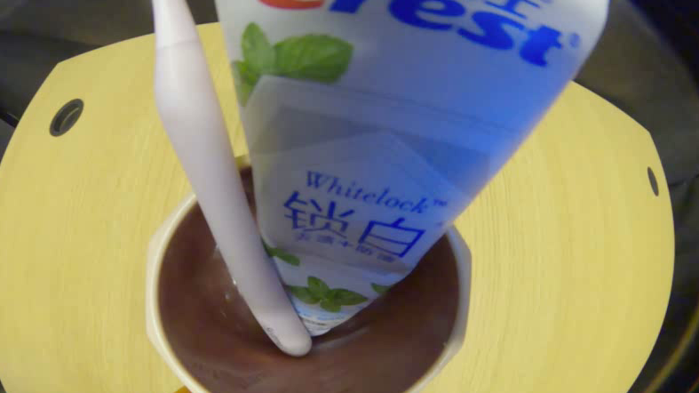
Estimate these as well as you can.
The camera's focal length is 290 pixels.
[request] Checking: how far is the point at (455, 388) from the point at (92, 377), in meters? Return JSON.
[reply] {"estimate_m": 0.240}
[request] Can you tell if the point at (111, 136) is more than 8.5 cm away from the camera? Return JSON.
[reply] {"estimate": true}
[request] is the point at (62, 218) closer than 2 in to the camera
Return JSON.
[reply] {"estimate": false}
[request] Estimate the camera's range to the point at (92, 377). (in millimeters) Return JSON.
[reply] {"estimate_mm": 91}
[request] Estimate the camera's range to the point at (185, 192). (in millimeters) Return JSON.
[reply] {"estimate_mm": 147}
